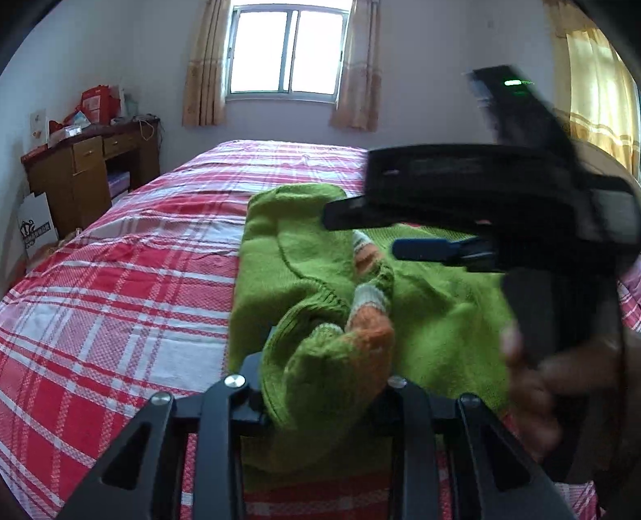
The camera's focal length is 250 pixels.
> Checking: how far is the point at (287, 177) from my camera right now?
500 mm
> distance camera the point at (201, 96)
1522 mm
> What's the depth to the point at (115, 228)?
229 mm
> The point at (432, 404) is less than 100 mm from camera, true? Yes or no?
yes
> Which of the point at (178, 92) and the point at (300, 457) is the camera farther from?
the point at (178, 92)
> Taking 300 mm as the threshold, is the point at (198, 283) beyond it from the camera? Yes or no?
no
